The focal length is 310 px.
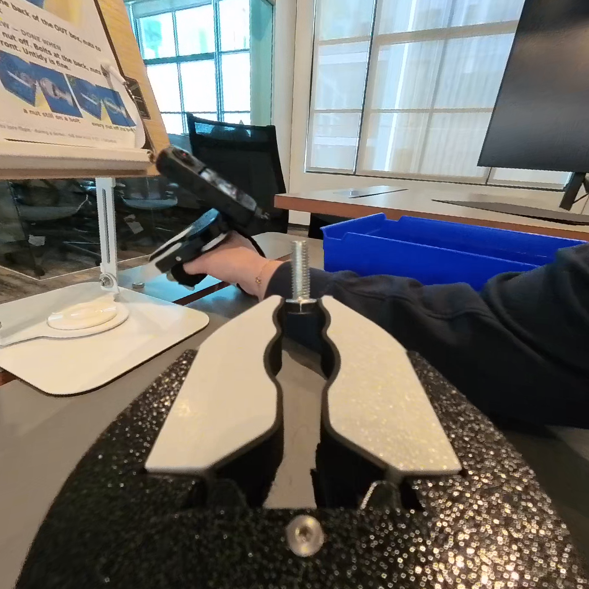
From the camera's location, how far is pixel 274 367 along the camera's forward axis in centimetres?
10.2

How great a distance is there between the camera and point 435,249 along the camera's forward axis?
30.9cm

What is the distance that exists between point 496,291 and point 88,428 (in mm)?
299

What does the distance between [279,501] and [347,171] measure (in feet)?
14.462

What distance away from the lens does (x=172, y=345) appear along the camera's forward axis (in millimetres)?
302

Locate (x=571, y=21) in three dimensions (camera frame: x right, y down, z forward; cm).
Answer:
(164.6, -160.1, 193.7)

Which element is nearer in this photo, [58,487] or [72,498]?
[72,498]

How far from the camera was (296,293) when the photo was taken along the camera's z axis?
131 millimetres

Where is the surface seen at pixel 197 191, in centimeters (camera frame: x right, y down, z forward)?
(-10.5, -11.1, 35.4)

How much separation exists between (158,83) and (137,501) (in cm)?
614.1

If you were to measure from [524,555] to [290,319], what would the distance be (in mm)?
269

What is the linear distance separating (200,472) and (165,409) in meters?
0.021

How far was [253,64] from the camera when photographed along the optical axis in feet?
12.850

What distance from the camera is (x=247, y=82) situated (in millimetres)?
4317

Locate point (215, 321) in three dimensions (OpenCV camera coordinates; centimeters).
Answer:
(-9.1, 3.4, 35.9)

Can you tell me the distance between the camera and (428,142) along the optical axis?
144.89 inches

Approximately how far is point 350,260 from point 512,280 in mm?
174

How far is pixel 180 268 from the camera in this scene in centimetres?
39.1

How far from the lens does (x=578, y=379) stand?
17.8cm
